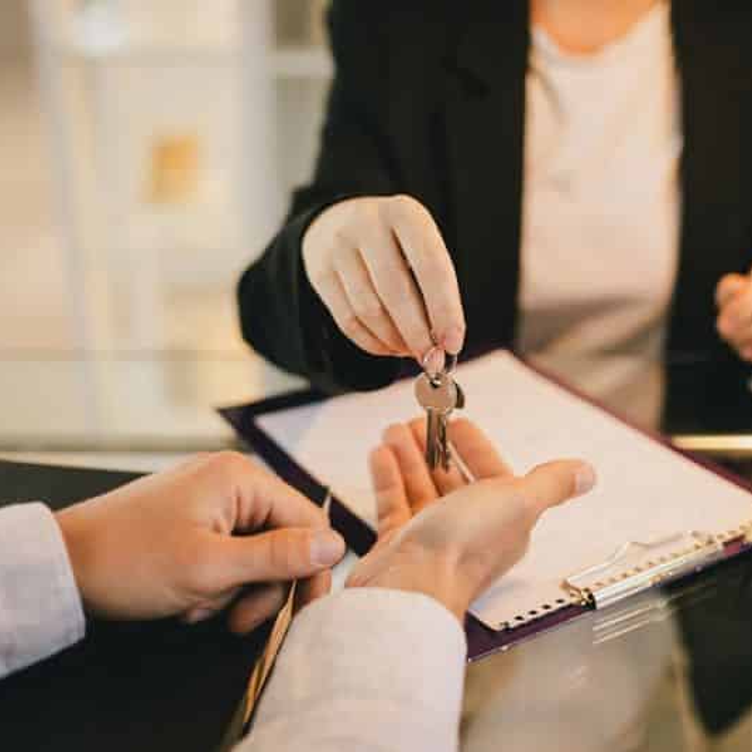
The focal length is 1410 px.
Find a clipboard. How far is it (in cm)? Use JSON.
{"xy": [574, 584], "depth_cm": 78.5}
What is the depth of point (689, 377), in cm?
113.3
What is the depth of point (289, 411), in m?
0.98
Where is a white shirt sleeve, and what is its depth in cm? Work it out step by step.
Pixel: (364, 676)
Endpoints: (257, 713), (463, 645)
Size in pixels = √((463 − 257)² + (713 − 645)²) = 217 px
True size ≈ 10.4 cm
Depth = focal length × true size / size in pixels = 1410 × 10.4 / 217 = 67.6 cm
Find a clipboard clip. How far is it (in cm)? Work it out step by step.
Pixel: (642, 567)
Endpoints: (567, 593), (723, 541)
Size in pixels = √((723 − 567)² + (593 − 541)²) = 164 px
True size ≈ 9.3 cm
Depth = focal length × true size / size in pixels = 1410 × 9.3 / 164 = 80.0 cm
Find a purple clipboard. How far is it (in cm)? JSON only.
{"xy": [366, 534], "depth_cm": 83.4}
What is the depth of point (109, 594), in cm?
72.5
